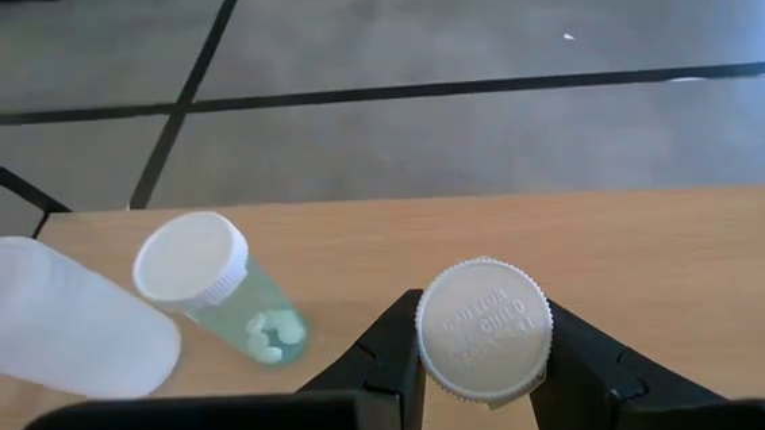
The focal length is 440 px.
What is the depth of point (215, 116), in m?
1.751
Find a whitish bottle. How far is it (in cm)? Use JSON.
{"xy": [68, 334], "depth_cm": 12.2}
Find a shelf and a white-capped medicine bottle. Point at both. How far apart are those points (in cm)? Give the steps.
Shelf: at (649, 252), depth: about 16.8 cm
White-capped medicine bottle: at (483, 330), depth: about 8.4 cm
Offset across the image: about 7.4 cm
Depth offset = 16.8 - 8.4 = 8.4 cm
Distance = sqrt(offset across the image^2 + depth offset^2) = sqrt(7.4^2 + 8.4^2) = 11.2 cm
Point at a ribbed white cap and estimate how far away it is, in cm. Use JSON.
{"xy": [430, 349], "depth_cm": 8.3}
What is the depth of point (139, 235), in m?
0.192
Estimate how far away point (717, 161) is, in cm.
141.3
